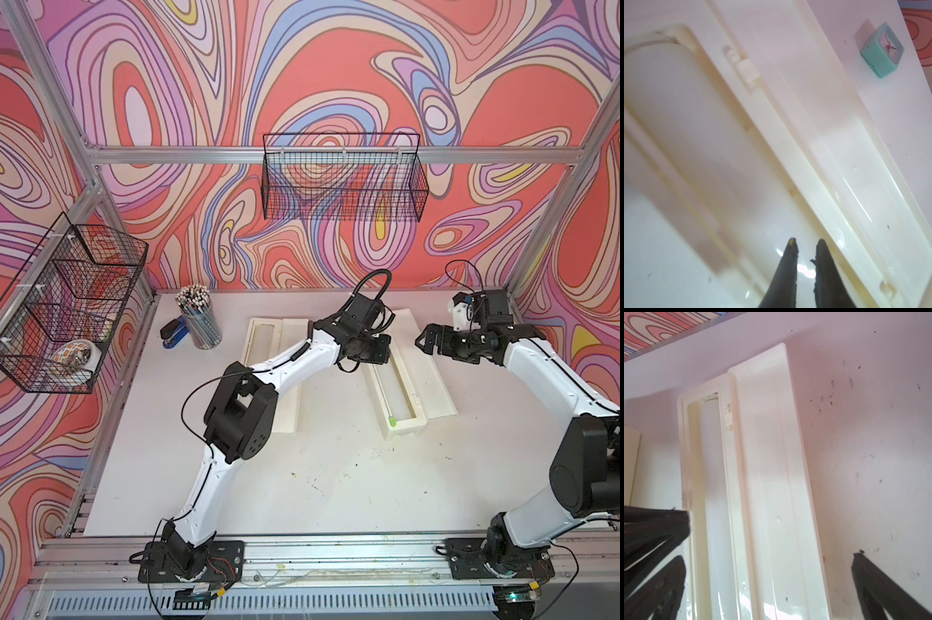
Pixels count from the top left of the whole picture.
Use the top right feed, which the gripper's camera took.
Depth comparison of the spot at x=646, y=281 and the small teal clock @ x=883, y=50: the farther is the small teal clock @ x=883, y=50.
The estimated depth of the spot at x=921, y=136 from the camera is 30.3 centimeters.
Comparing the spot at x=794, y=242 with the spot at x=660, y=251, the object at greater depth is the spot at x=660, y=251.
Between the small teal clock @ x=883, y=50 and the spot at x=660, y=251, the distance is 36.0 centimeters.
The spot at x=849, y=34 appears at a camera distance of 26.4 centimeters.
